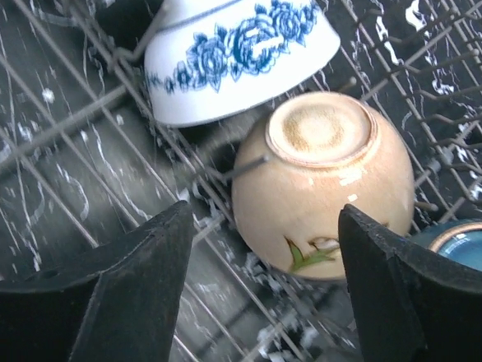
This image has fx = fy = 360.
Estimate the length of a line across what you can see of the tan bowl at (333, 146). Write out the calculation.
Physical size ≈ 10.5 cm
Opposite edges: (243, 238), (396, 133)
Size in the image = √((396 − 243)² + (238 − 133)²) = 186 px
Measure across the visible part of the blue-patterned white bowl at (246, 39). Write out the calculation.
Physical size ≈ 9.4 cm
Opposite edges: (146, 77), (314, 1)
Size in the image = √((314 − 146)² + (77 − 1)²) = 184 px
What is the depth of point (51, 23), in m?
0.25
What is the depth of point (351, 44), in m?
0.35
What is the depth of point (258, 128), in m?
0.20
